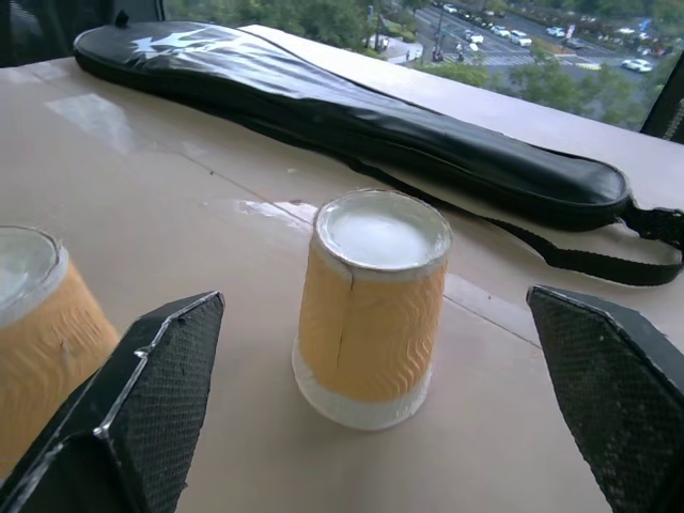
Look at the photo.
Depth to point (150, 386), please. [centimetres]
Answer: Roughly 6.6 cm from the viewpoint.
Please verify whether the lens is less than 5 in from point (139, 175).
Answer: No.
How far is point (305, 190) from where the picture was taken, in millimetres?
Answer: Looks like 320 mm.
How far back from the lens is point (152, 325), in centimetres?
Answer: Roughly 7.4 cm.
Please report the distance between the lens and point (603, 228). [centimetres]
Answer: Looks like 29.2 cm.
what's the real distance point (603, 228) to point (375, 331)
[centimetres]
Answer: Approximately 23.0 cm.
